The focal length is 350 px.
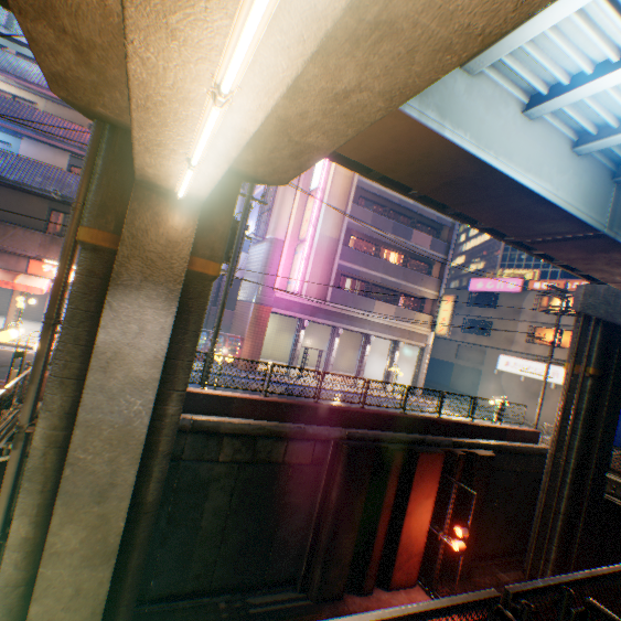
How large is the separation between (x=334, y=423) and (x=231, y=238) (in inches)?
325

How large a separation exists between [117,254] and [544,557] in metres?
23.0

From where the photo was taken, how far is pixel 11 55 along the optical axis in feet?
67.3

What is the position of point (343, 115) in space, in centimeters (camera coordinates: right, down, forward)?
(45, -266, 482)

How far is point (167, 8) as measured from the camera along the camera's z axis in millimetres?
2893

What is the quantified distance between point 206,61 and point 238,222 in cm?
990

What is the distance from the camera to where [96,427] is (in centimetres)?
810

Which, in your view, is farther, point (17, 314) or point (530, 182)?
point (17, 314)

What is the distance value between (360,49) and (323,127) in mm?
1625

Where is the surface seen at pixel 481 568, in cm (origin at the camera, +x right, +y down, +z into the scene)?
(868, 1309, 1774)

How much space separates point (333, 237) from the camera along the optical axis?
83.1ft

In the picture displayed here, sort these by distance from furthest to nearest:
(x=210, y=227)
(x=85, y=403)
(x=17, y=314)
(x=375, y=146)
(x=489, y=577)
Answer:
(x=17, y=314)
(x=489, y=577)
(x=210, y=227)
(x=85, y=403)
(x=375, y=146)

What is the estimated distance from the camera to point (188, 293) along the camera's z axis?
9092mm

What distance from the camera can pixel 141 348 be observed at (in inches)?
330

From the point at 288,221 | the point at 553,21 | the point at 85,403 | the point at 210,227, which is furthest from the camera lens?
the point at 288,221

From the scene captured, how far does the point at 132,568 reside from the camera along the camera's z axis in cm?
901

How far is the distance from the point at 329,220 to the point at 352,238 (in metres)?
3.39

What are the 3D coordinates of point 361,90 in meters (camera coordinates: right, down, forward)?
(0.61, -2.64, 4.26)

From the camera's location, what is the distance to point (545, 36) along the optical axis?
5514 mm

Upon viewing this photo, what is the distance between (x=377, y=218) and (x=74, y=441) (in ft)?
77.2

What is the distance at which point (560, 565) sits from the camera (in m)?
17.4

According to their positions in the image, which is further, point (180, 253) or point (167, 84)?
point (180, 253)
